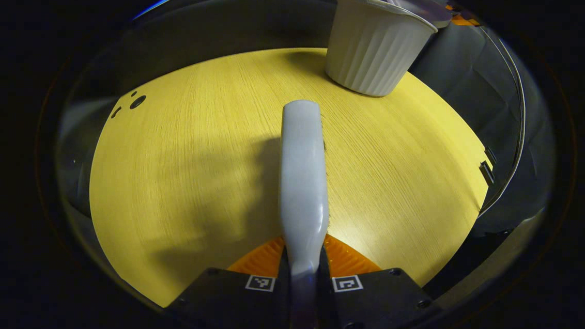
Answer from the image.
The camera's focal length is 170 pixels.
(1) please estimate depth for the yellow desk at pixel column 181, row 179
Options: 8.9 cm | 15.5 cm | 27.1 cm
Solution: 15.5 cm
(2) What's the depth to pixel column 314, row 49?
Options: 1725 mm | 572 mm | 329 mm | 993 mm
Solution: 329 mm
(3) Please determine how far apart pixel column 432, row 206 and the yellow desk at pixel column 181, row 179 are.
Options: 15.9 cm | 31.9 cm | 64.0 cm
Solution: 31.9 cm
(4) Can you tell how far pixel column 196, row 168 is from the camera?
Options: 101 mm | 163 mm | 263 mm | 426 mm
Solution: 163 mm
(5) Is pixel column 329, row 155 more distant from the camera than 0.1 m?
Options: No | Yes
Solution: Yes
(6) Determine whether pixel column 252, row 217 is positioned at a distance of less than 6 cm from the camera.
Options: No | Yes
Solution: No
